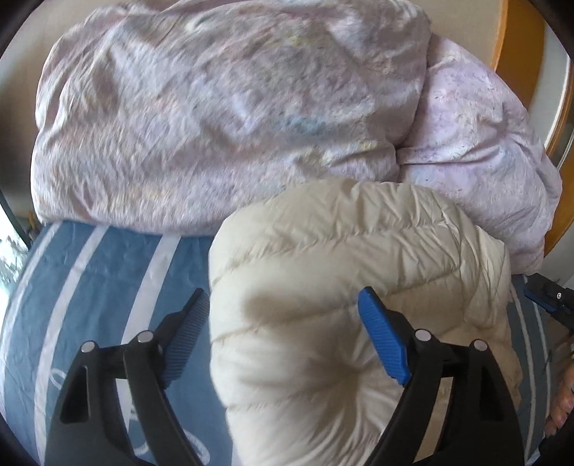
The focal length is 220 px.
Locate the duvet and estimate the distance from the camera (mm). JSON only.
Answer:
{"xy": [227, 116], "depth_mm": 201}

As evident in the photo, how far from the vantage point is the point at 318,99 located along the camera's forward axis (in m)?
0.190

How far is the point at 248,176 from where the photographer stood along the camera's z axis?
240 millimetres

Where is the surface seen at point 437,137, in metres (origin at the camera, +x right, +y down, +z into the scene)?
(0.199, -0.126, 0.226)

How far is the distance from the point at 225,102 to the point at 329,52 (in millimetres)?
118

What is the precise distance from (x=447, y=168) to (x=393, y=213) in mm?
176

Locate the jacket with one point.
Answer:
(322, 287)

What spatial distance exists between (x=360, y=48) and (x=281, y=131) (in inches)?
5.24

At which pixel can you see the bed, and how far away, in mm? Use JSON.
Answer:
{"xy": [103, 273], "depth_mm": 214}

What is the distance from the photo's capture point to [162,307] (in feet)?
0.680

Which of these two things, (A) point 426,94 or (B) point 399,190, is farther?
(A) point 426,94

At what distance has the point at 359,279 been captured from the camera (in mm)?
131

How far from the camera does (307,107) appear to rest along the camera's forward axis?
7.63 inches

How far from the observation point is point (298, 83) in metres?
0.180

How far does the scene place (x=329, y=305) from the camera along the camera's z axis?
125mm

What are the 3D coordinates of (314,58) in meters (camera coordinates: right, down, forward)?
(0.027, -0.171, 0.168)

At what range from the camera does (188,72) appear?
16.6 centimetres

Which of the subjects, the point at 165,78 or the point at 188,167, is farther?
the point at 188,167

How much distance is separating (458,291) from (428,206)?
0.080 metres

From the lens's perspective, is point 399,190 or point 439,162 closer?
point 399,190
